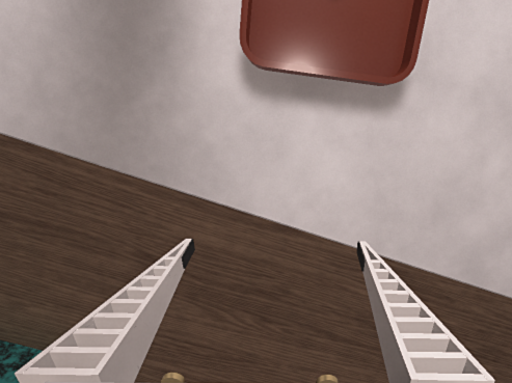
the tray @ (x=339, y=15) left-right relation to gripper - right
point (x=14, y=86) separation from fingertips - 277 mm
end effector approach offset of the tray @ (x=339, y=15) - 167 mm
